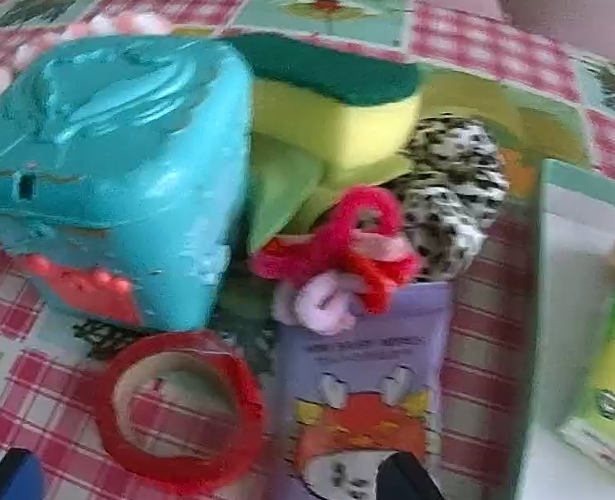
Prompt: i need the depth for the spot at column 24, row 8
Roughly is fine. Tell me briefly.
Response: 36 centimeters, roughly.

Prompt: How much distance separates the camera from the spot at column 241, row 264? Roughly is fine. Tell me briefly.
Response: 20 centimeters, roughly.

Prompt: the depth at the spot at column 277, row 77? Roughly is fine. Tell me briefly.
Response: 18 centimeters.

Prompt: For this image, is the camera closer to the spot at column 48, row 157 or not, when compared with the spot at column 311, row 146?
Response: Yep.

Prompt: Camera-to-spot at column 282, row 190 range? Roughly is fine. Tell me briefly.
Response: 18 centimeters, roughly.

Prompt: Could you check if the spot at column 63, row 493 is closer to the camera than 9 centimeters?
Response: Nope.

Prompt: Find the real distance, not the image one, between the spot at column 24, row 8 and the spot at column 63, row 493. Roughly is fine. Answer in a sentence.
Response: It's about 41 centimeters.

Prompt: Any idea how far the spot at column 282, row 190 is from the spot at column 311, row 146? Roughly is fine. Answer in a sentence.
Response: I get 2 centimeters.

